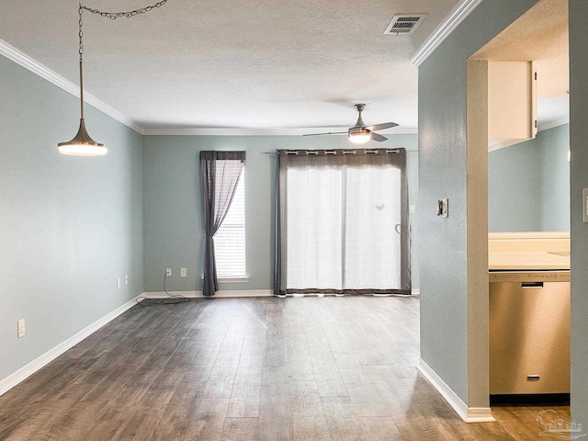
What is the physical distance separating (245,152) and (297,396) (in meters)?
4.83

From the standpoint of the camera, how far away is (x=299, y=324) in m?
5.70

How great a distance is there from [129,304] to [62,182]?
2534 mm

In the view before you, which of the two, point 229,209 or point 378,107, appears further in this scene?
point 229,209

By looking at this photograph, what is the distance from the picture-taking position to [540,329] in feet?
10.5

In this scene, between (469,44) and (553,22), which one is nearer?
(553,22)

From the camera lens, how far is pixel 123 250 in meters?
6.64

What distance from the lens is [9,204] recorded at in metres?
3.80

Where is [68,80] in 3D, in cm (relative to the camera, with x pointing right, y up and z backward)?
(-207, 129, -473)

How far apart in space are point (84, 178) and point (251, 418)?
131 inches

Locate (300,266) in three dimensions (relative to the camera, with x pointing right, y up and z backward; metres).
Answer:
(0.10, -0.69, -7.70)

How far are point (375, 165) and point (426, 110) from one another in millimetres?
3872

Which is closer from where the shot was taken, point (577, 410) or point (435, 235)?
point (577, 410)

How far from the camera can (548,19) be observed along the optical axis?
2.38 meters

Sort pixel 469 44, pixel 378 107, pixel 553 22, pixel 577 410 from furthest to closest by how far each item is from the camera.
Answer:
pixel 378 107
pixel 469 44
pixel 553 22
pixel 577 410

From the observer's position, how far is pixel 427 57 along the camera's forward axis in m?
3.85

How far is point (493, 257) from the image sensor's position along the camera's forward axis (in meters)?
3.57

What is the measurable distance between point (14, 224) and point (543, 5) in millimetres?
3705

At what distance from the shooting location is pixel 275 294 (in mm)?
7676

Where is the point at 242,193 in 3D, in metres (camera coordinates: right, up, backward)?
(-0.78, 0.41, -7.74)

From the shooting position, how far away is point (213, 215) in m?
7.52

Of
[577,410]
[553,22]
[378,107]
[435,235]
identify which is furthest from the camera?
[378,107]

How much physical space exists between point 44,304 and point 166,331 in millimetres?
1419
